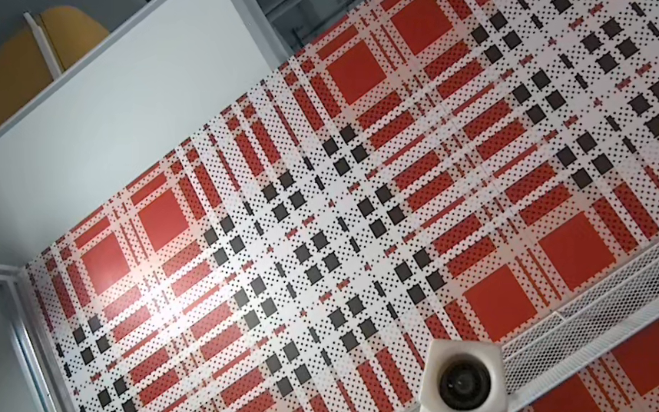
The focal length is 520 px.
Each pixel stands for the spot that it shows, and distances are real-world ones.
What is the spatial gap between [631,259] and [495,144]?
22.1 centimetres

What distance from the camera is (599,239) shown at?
0.618 metres

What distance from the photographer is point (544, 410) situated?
0.597 metres

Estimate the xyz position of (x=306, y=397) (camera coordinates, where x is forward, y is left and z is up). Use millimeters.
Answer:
(701, 27, -248)

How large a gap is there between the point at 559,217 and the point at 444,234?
0.150 m

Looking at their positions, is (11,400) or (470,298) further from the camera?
(11,400)

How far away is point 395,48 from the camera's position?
2.519 ft

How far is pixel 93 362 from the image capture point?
2.710 feet

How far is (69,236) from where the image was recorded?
891 mm

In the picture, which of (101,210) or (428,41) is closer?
(428,41)

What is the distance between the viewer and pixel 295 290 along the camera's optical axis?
2.426ft

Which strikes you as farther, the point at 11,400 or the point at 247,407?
the point at 11,400

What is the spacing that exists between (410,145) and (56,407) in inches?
25.13

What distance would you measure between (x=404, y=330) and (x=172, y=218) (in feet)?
1.300

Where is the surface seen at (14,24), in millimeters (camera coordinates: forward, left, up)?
(1835, 990, 530)

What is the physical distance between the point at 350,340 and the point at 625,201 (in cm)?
39.5

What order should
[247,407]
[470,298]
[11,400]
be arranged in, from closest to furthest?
[470,298] → [247,407] → [11,400]

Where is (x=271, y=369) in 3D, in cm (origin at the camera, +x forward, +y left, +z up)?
(72.6, 7.6, -21.7)

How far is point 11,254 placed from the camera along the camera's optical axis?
37.80 inches

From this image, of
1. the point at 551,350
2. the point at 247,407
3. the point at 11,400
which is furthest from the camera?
the point at 11,400

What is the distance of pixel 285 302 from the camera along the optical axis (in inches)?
29.16

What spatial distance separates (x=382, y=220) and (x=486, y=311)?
0.183m

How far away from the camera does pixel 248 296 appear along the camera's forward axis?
0.761m
